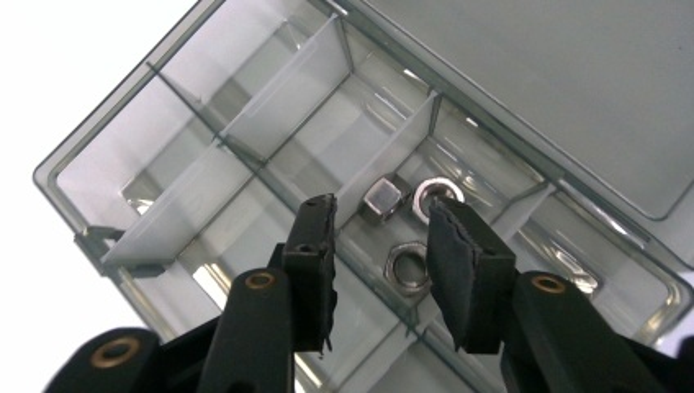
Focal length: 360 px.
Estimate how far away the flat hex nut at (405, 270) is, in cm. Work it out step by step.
Real span ~ 2.2 cm
Edge pixels: (405, 243), (405, 295)
Span in the image = 295 - 243 = 52 px
Distance from the camera = focal length * real span / span in the image = 360 * 2.2 / 52 = 15.2 cm
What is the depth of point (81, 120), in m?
0.195
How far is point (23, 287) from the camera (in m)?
0.187
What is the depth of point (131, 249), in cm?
13.8
